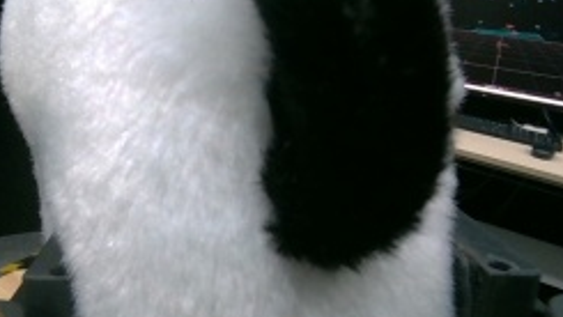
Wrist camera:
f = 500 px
Input: What distance separates the plush panda at (235, 196) from the camera? (Unit: meters)
Output: 0.06
Input: Need depth of the spot at (490, 102) from the camera. (Unit: meters)
Output: 1.79
Input: The spot at (490, 104) or the spot at (253, 263), farther from camera?
Output: spot at (490, 104)
